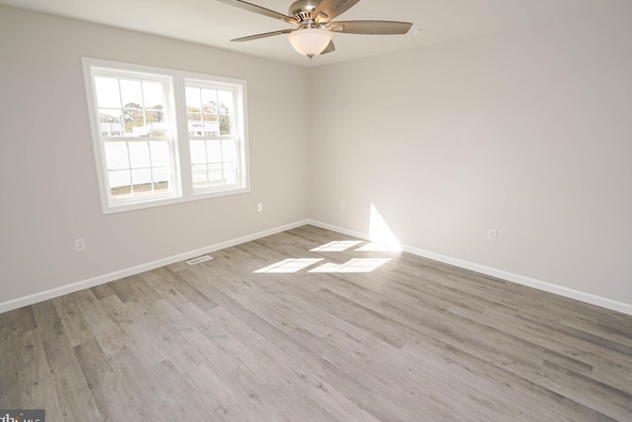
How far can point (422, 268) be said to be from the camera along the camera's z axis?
11.8 ft

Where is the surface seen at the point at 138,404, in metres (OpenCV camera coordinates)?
(-1.02, 1.11, 1.78)

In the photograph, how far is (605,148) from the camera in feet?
8.60

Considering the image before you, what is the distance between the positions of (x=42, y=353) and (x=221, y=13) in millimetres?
2881

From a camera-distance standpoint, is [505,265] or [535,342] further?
[505,265]

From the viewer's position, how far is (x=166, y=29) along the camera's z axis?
2907 mm

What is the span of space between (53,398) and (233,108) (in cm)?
337

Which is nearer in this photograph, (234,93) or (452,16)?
(452,16)

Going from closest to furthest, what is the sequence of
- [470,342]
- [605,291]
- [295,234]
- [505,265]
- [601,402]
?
1. [601,402]
2. [470,342]
3. [605,291]
4. [505,265]
5. [295,234]

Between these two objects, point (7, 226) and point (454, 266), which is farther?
point (454, 266)

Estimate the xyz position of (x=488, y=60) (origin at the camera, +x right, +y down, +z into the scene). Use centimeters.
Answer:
(171, -150, 306)

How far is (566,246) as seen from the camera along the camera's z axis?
293 centimetres

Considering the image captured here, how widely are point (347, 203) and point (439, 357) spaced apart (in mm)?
2767

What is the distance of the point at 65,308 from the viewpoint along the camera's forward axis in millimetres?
2708

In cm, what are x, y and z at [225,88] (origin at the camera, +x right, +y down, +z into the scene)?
(-117, -156, 391)

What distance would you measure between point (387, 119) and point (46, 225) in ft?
12.5

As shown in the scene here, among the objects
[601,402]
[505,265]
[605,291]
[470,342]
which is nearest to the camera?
[601,402]

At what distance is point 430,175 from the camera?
12.1 feet

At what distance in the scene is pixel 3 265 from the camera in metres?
2.60

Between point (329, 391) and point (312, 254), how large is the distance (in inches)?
86.2

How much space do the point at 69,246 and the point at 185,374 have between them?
1889 millimetres

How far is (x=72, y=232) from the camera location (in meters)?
2.90

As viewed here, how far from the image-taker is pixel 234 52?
12.4ft
